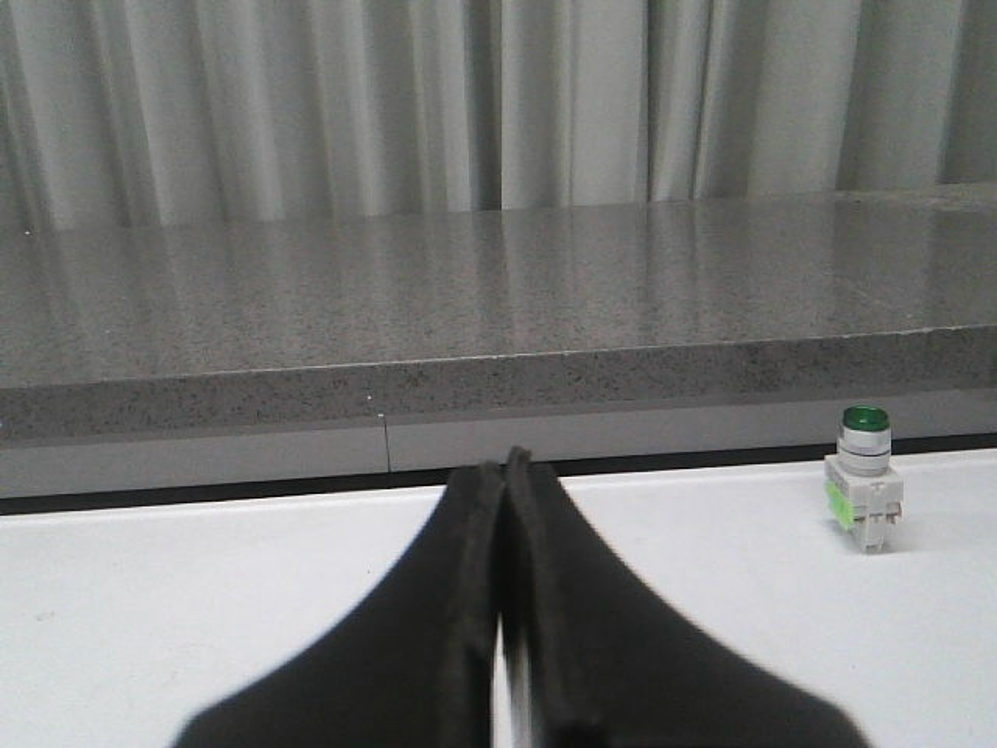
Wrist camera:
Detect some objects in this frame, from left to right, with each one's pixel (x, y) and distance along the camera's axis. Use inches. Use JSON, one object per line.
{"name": "gray curtain", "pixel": [112, 111], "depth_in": 44.0}
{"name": "white bottle with green cap", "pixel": [865, 493], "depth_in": 17.1}

